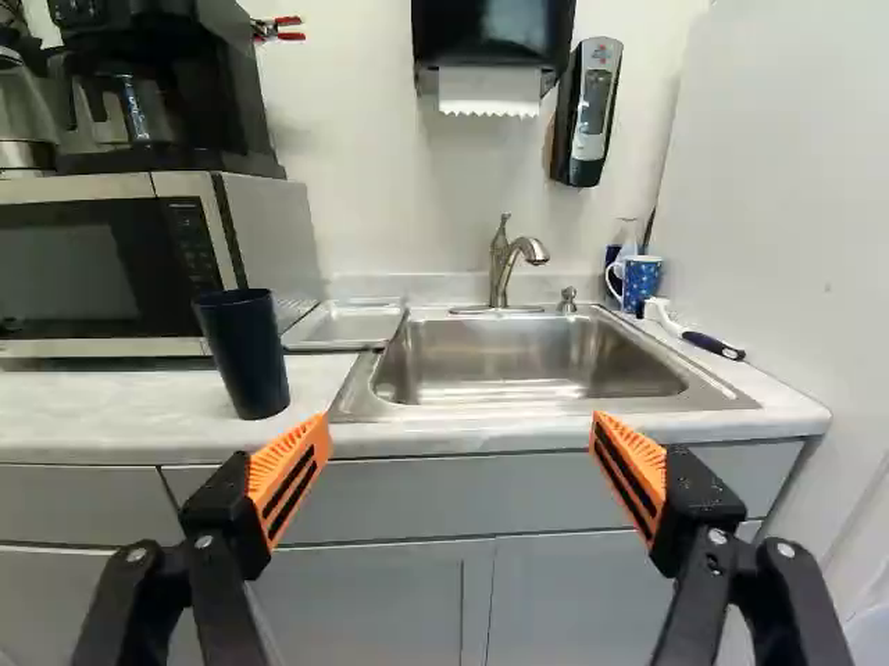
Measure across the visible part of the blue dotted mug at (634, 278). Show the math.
Physical size ≈ 14.5 cm
Endpoints: (634, 255), (634, 312)
Apparent size = 312 - 255 = 57 px
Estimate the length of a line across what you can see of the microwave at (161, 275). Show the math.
Physical size ≈ 30.1 cm
Endpoints: (160, 172), (162, 355)
Apparent size = √((162 - 160)² + (355 - 172)²) = 183 px
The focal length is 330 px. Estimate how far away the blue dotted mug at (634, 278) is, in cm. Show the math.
Depth = focal length × physical size / apparent size = 330 × 14.5 / 57 = 83.9 cm
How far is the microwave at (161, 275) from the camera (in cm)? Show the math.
Depth = focal length × physical size / apparent size = 330 × 30.1 / 183 = 54.3 cm
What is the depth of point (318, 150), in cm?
83.6
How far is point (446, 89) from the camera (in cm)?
64.2
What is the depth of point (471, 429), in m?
0.45
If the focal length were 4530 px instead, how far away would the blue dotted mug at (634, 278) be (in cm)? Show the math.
Depth = focal length × physical size / apparent size = 4530 × 14.5 / 57 = 1152.4 cm
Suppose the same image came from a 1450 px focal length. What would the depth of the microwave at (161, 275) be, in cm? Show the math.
Depth = focal length × physical size / apparent size = 1450 × 30.1 / 183 = 238.5 cm
